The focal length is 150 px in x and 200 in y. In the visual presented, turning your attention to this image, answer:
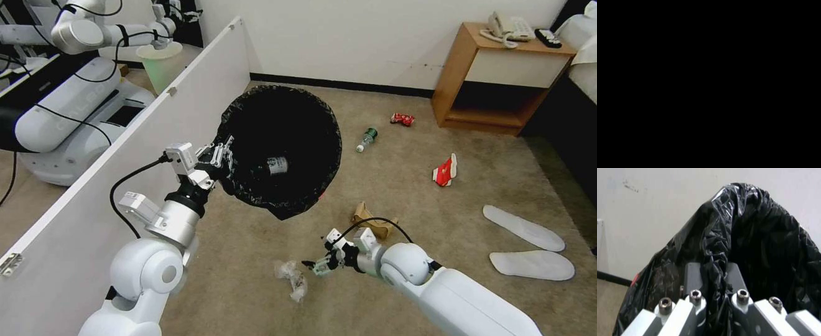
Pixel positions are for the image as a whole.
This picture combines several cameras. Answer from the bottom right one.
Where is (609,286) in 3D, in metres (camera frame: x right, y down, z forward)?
(-0.858, 0.221, 1.193)

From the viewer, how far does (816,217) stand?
6.242 feet

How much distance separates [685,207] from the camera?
4.583ft

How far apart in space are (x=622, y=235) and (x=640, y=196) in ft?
0.98

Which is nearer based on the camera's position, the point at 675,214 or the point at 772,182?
the point at 675,214

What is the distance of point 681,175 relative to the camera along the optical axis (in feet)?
4.38

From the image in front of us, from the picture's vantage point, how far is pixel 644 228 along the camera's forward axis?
4.297 ft

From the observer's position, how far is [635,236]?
1.29m

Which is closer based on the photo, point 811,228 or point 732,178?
point 732,178

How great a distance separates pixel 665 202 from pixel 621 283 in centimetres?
68.9

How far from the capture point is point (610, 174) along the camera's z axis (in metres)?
1.16

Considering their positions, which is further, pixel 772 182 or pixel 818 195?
pixel 818 195

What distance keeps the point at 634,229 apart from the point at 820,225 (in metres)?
2.13

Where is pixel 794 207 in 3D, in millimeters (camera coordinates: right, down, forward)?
(951, -376, 1774)

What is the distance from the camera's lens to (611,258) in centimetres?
124.8

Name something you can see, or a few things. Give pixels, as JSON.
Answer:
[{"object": "crinkly black bag", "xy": [763, 242]}]

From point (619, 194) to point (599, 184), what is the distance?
0.16 m

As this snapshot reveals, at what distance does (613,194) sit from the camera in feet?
3.90
